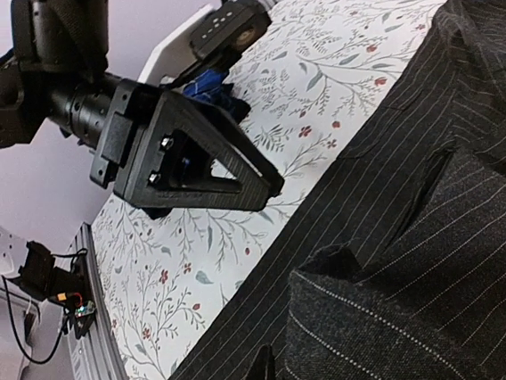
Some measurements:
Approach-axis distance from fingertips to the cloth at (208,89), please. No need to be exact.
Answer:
39 centimeters more.
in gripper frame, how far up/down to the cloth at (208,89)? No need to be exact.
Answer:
It's 6 centimeters up in the gripper's frame.
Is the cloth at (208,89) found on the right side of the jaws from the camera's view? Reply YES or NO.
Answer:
NO
